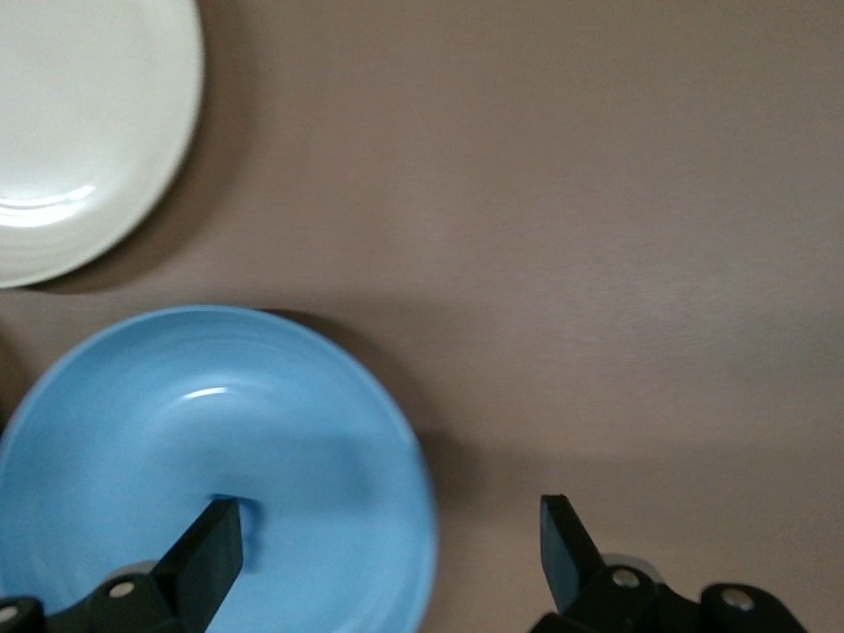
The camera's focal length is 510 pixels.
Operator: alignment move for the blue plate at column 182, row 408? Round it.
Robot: Move 10 centimeters left and 1 centimeter up.
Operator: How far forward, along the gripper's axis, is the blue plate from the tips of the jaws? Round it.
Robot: 8 centimeters forward.
